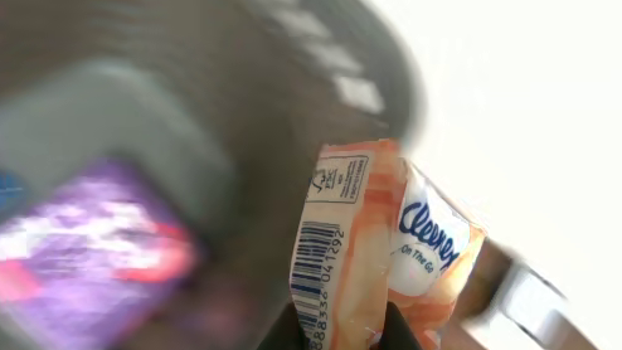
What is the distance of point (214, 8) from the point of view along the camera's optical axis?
0.36 m

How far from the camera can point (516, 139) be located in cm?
52.7

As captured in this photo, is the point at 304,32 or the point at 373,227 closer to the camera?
the point at 373,227

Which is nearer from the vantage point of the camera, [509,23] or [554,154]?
[509,23]

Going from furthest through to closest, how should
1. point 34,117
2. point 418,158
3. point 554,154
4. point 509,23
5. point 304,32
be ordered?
point 418,158, point 554,154, point 509,23, point 34,117, point 304,32

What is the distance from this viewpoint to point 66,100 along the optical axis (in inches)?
16.67

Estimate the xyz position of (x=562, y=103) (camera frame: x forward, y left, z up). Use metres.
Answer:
(0.466, -0.296, 0.084)

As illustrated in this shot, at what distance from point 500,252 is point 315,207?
693 mm

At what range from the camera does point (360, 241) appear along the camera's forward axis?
0.244 feet

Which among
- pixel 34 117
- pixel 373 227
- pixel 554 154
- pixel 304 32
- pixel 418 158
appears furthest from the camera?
pixel 418 158

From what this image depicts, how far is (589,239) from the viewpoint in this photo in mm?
585

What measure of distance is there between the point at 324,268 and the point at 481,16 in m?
0.45

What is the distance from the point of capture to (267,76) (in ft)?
1.22

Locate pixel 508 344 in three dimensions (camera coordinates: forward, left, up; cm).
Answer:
(57.9, -29.0, -25.0)

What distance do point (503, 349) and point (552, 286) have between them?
178mm

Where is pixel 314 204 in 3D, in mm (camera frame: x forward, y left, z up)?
(84, -1, -6)

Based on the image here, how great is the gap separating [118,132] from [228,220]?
0.479 feet

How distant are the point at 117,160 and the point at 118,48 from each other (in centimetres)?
11.7

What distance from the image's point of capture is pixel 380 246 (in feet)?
0.25

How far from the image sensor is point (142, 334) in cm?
38.5

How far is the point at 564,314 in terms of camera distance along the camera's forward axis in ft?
2.39

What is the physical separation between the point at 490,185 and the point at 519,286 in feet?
0.51

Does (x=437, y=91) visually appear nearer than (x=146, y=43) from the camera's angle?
No
